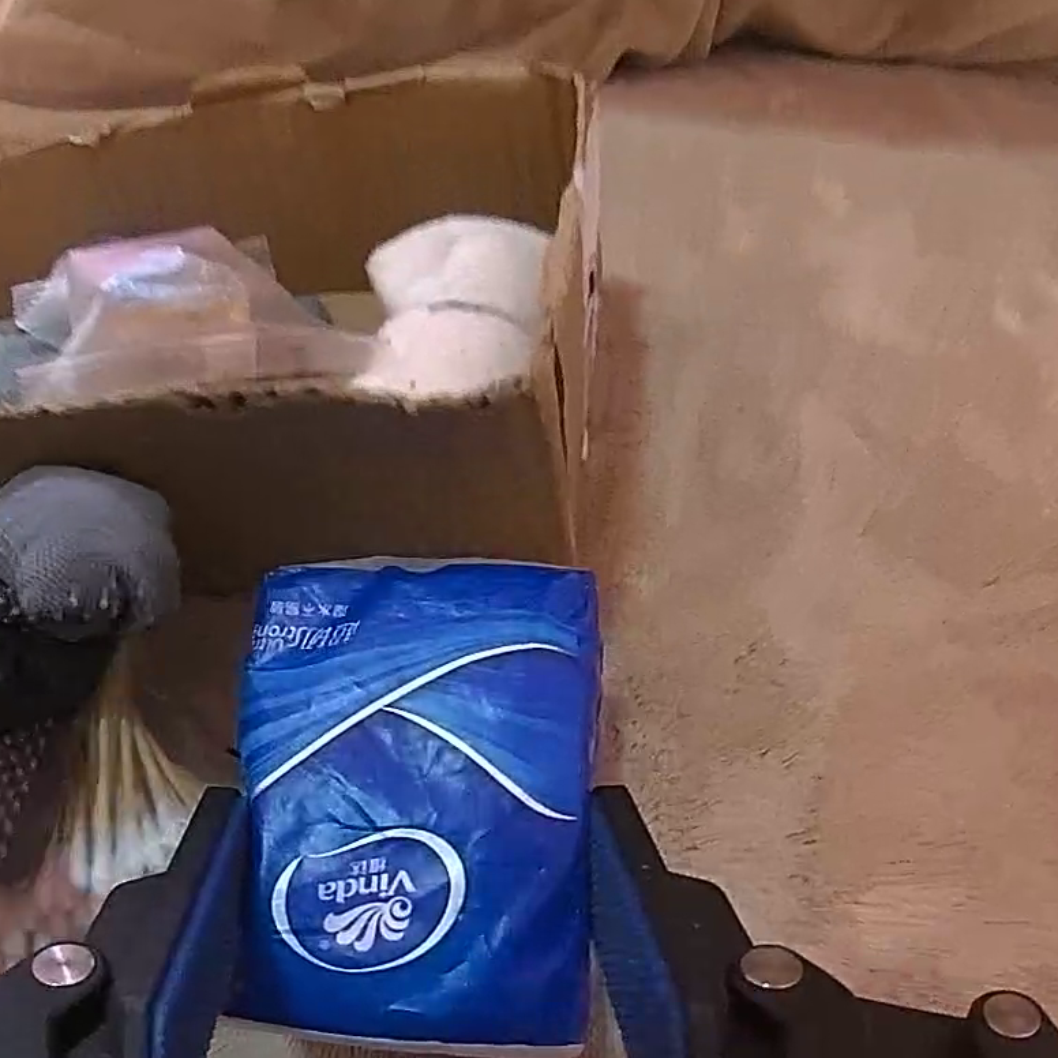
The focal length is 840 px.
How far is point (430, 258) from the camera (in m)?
0.19
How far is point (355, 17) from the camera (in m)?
0.31
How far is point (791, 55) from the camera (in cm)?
30.5
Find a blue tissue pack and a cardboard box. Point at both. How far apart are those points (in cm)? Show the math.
Blue tissue pack: pixel (415, 705), depth: about 11.8 cm
Cardboard box: pixel (271, 472), depth: about 14.3 cm
Offset across the image: about 4.4 cm
Depth offset = 14.3 - 11.8 = 2.5 cm
Total distance = sqrt(offset across the image^2 + depth offset^2) = sqrt(4.4^2 + 2.5^2) = 5.1 cm
